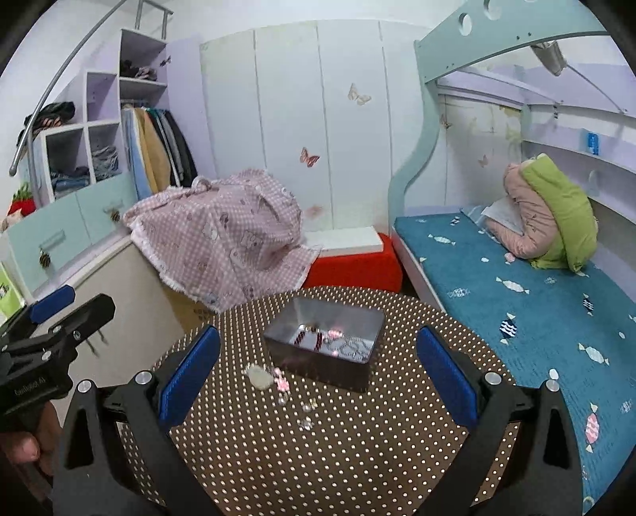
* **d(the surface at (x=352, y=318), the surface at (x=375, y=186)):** 1.318 m
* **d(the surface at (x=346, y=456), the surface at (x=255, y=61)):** 1.762 m
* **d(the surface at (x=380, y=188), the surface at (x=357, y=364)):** 1.424 m
